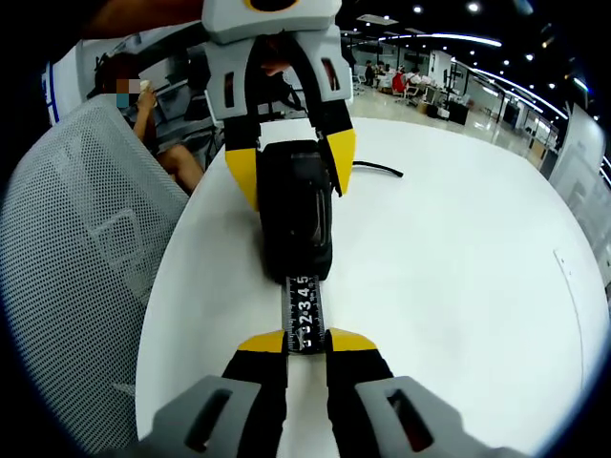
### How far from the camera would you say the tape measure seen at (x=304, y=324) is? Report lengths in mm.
118 millimeters

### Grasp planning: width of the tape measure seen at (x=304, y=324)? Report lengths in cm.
2.4 centimeters

